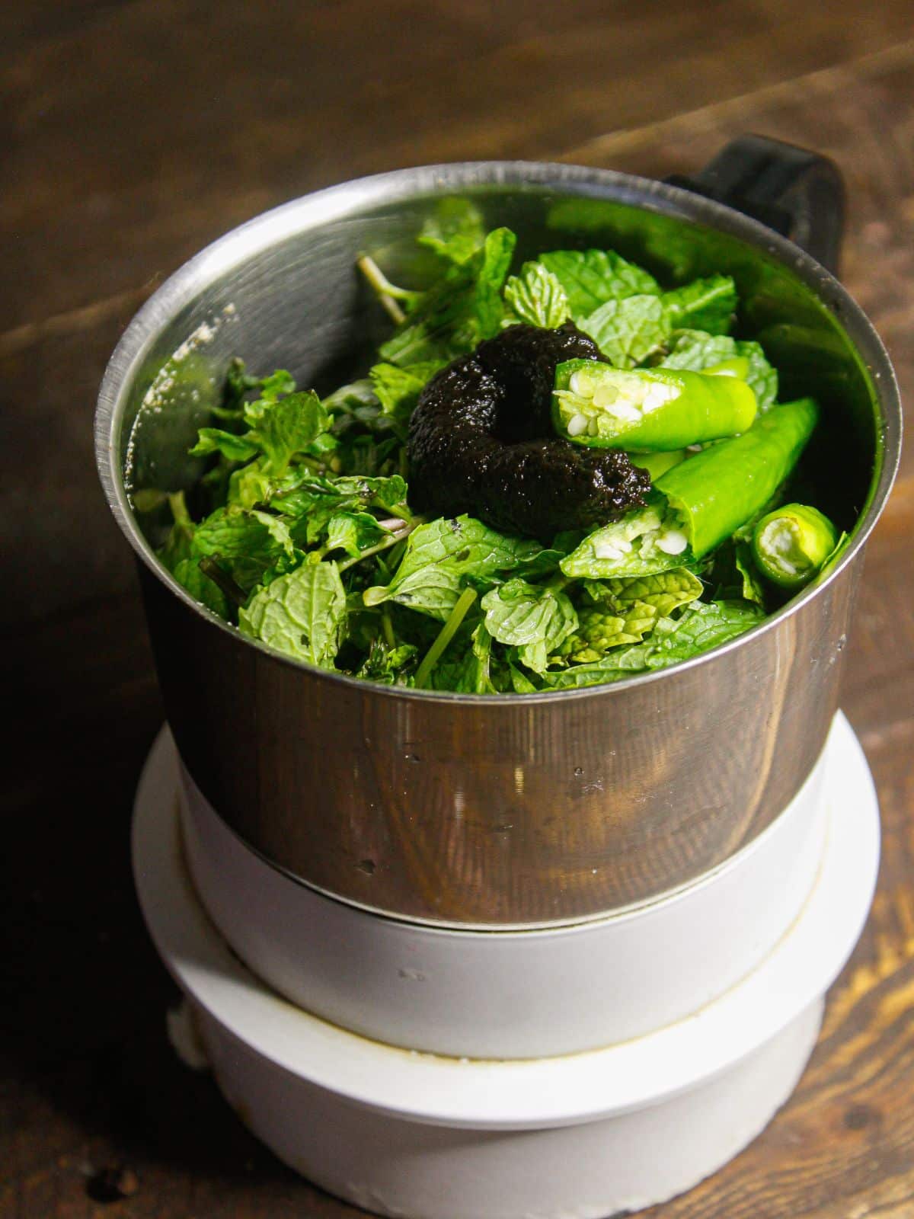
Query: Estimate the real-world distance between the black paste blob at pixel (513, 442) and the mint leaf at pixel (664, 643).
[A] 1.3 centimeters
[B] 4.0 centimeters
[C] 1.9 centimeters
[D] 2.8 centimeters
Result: [B]
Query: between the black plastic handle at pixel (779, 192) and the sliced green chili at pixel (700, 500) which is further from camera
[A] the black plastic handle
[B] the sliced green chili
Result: [A]
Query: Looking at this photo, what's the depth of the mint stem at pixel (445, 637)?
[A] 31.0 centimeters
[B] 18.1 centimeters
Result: [A]
